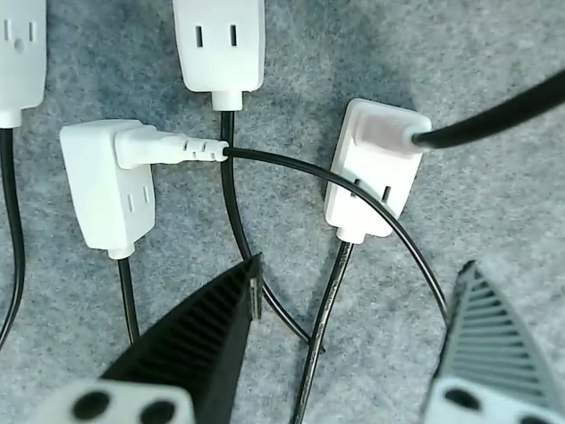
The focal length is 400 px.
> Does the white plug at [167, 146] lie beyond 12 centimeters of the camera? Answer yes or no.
yes
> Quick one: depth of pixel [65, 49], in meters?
around 0.206 meters
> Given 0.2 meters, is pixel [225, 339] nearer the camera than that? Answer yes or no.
yes
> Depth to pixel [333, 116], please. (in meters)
around 0.190 meters
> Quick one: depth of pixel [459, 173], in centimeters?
around 18.5 centimeters
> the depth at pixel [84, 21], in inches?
around 7.9 inches
